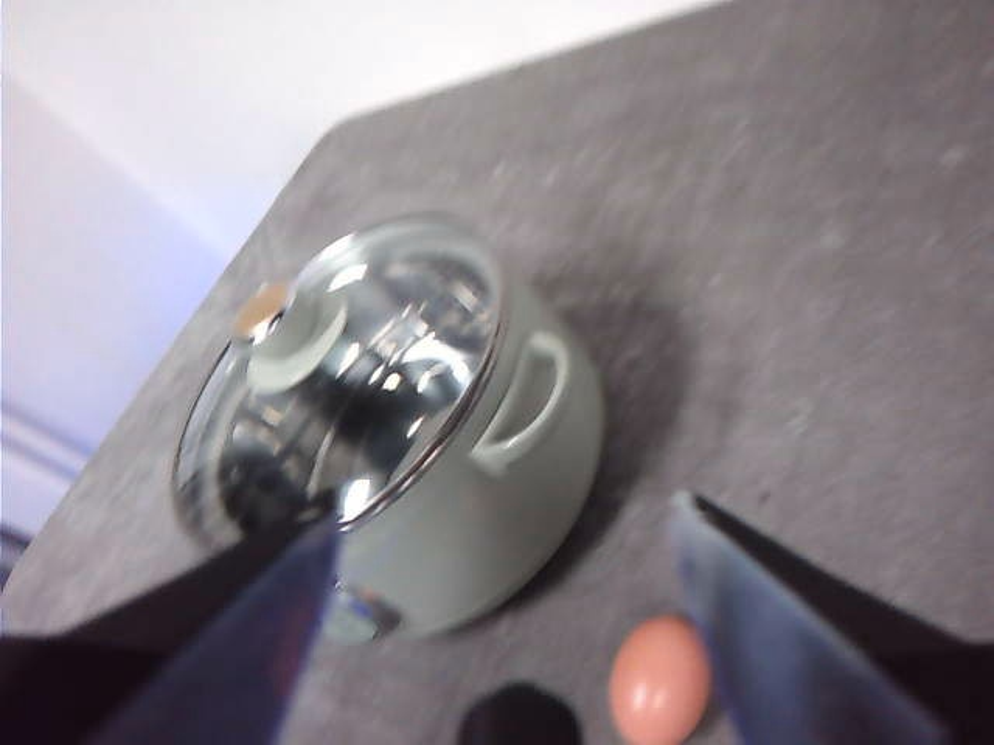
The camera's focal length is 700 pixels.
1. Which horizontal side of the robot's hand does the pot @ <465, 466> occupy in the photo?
Left
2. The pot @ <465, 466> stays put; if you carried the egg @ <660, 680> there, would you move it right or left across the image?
Left
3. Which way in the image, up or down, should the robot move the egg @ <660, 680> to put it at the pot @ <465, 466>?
Up
